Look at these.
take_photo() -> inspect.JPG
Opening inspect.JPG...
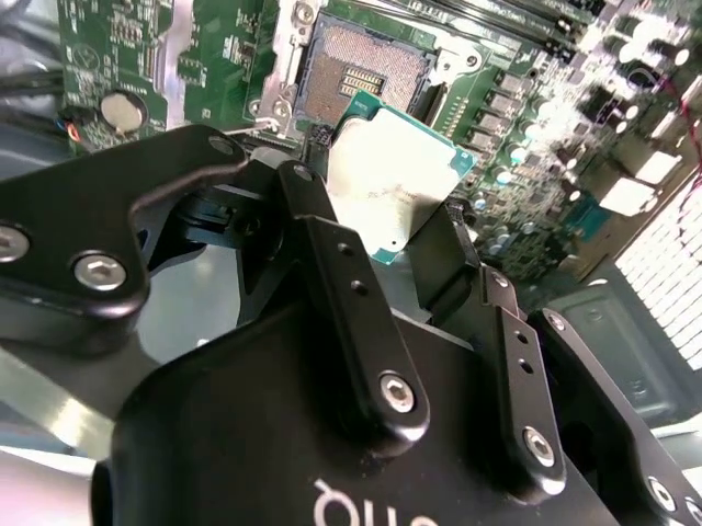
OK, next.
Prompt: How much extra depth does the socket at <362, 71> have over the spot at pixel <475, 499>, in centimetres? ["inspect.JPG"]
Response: 14.5 cm

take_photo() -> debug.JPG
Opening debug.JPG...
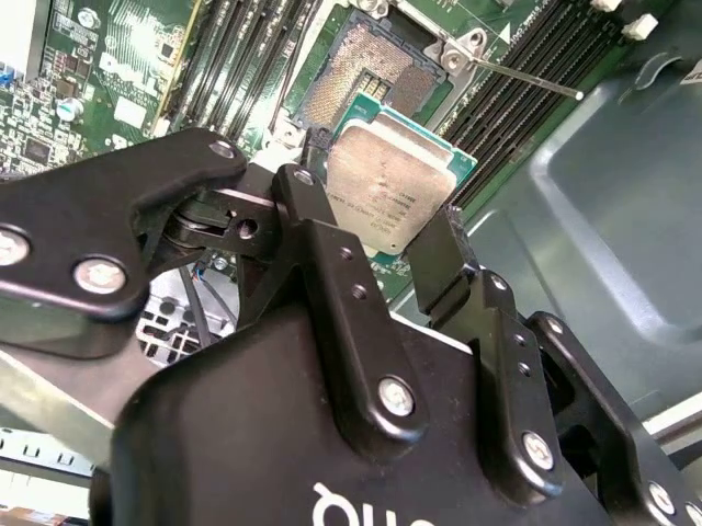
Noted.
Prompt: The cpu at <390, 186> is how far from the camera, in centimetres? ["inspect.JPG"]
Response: 15.2 cm

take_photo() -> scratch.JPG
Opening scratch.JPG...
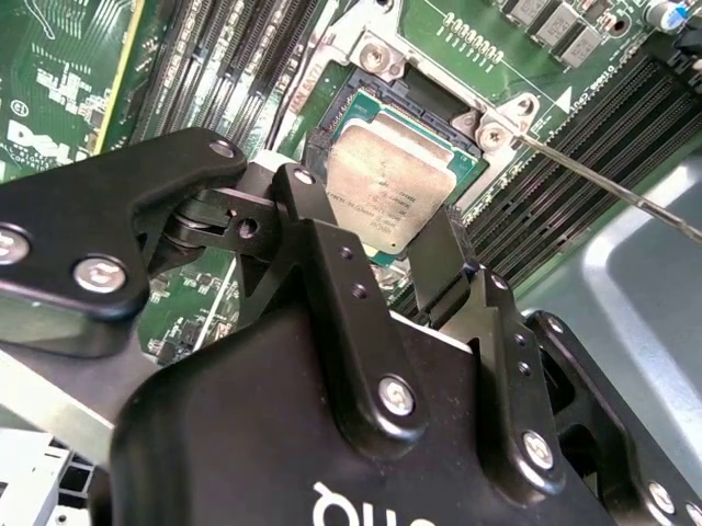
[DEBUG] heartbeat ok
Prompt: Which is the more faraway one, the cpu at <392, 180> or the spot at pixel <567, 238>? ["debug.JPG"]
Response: the spot at pixel <567, 238>

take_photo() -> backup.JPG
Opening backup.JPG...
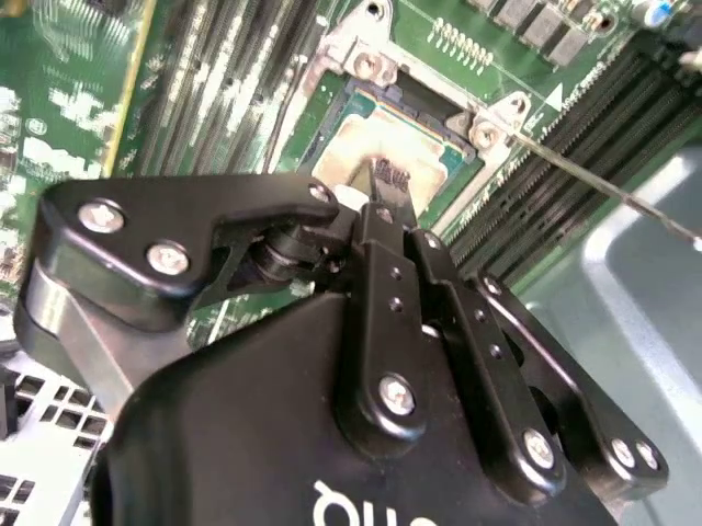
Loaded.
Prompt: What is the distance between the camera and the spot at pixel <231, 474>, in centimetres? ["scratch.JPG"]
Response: 5.2 cm

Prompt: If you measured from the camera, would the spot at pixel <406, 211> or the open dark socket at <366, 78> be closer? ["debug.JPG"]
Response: the spot at pixel <406, 211>

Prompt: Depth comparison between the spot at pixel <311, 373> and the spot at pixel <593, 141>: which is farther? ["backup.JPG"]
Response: the spot at pixel <593, 141>

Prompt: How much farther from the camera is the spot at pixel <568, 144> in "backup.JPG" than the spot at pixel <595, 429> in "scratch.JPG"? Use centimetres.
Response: 5.4 cm

